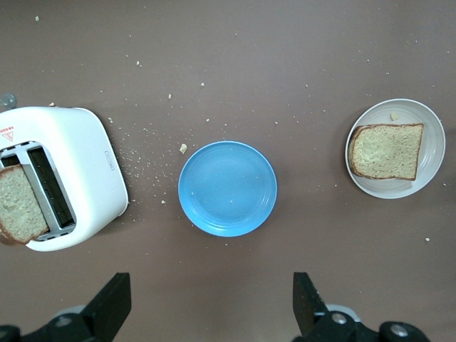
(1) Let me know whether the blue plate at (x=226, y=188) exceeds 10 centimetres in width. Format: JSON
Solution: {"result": true}
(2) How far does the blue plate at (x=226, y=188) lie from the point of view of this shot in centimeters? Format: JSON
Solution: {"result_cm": 57.1}
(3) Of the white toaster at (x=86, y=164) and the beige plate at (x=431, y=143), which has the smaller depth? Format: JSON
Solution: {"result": "white toaster"}
